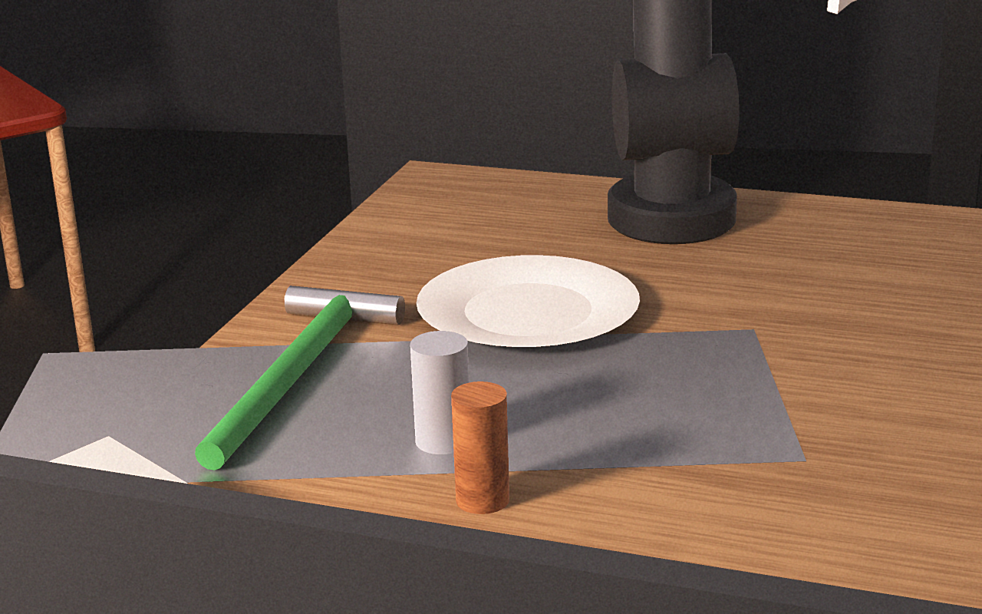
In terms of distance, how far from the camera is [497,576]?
740mm

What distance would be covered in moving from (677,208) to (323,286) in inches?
14.57

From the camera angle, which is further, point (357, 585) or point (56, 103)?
point (56, 103)

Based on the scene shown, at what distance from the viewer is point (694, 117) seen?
1.574 meters

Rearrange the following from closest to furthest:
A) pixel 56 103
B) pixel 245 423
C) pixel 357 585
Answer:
pixel 357 585 → pixel 245 423 → pixel 56 103

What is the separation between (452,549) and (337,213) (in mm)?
2784

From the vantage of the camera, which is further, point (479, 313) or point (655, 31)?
point (655, 31)

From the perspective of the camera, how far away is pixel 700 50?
1577mm

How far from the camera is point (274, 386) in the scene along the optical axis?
1304mm

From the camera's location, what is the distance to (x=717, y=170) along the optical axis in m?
3.673

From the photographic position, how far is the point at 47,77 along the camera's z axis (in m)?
4.080

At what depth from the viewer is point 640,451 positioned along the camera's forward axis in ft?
4.040

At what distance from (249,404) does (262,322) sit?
211 millimetres

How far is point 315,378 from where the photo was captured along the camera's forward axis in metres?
1.362

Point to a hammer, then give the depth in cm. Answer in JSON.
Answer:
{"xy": [295, 360], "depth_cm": 134.5}

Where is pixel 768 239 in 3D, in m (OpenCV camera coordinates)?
(0.286, -0.070, 1.622)

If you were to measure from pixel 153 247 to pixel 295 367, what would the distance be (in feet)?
6.827

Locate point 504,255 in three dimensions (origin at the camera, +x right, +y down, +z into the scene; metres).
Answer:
(0.014, -0.052, 1.601)
